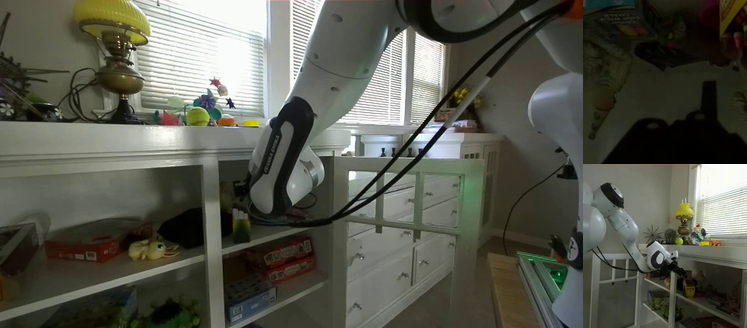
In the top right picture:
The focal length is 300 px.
| distant one of the chalk box located at <613, 12>, the spot at pixel <736, 24> | the chalk box located at <613, 12> |
| the chalk box located at <613, 12>–the spot at pixel <698, 44> distance | 11 centimetres |
| the spot at pixel <698, 44> distance to camera | 39 centimetres |
| Euclidean distance the spot at pixel <636, 81> to the spot at pixel <673, 67> | 9 centimetres |
